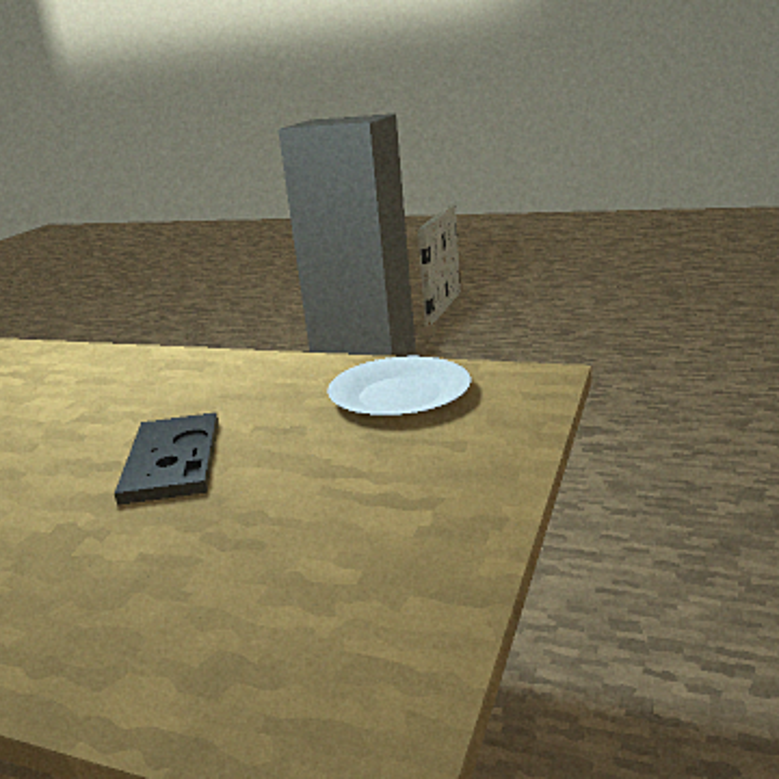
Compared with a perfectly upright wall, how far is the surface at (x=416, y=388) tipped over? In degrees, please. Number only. 89
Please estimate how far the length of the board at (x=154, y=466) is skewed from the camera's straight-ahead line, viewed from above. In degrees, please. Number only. 5
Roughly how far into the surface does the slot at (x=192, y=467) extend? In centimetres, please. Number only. 1.1
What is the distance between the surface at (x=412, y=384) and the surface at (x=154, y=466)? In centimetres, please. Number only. 41.0
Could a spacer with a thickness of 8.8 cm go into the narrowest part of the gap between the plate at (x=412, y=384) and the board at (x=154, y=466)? yes
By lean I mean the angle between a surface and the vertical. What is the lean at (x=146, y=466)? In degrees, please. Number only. 89
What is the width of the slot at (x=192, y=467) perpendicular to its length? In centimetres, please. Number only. 2.1
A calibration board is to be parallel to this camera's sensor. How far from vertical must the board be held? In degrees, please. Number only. 24
